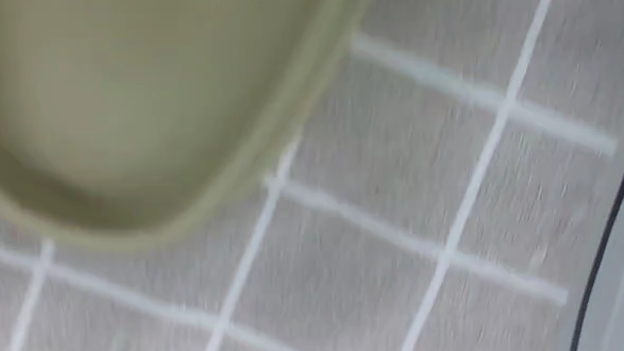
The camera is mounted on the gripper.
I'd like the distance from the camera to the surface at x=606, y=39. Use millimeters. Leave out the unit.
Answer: 241
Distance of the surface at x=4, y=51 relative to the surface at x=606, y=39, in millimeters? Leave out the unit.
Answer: 145
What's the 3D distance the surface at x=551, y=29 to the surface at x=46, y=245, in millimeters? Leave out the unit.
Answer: 140
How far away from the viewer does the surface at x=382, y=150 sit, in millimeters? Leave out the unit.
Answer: 247
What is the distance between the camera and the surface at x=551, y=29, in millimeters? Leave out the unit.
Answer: 240
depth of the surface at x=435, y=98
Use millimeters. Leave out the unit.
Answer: 244
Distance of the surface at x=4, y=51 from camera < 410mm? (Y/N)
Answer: Y
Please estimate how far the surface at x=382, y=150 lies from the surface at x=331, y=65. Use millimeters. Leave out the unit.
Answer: 31
